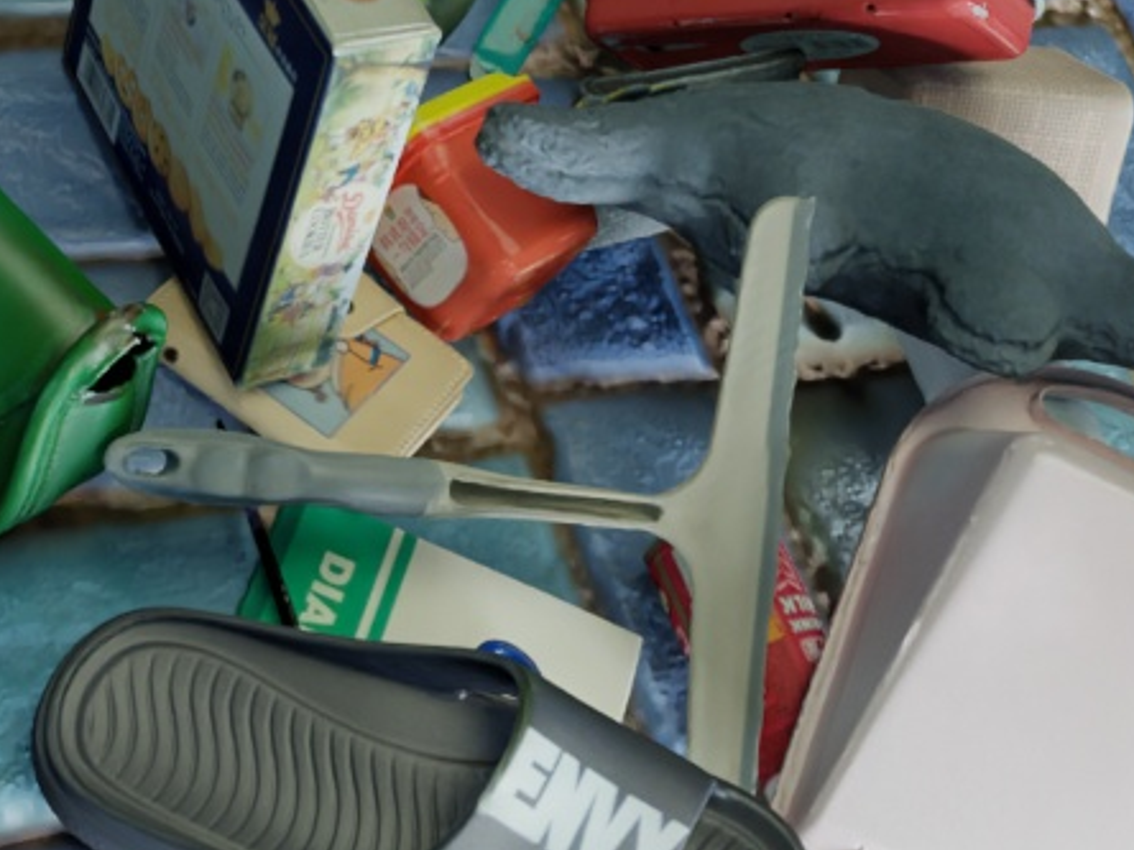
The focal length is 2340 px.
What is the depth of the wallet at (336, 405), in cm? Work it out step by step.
Endpoints: (165, 365), (471, 367)
Physical size ≈ 11.9 cm
Size in pixels = √((471 - 165)² + (367 - 365)²) = 306 px
Depth = focal length × physical size / size in pixels = 2340 × 11.9 / 306 = 91.0 cm
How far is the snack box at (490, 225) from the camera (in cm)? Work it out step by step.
Endpoints: (401, 304), (594, 208)
Physical size ≈ 8.7 cm
Size in pixels = √((594 - 401)² + (304 - 208)²) = 216 px
Depth = focal length × physical size / size in pixels = 2340 × 8.7 / 216 = 94.2 cm
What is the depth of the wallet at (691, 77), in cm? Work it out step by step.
Endpoints: (576, 105), (805, 53)
Physical size ≈ 10.1 cm
Size in pixels = √((805 - 576)² + (105 - 53)²) = 235 px
Depth = focal length × physical size / size in pixels = 2340 × 10.1 / 235 = 100.6 cm
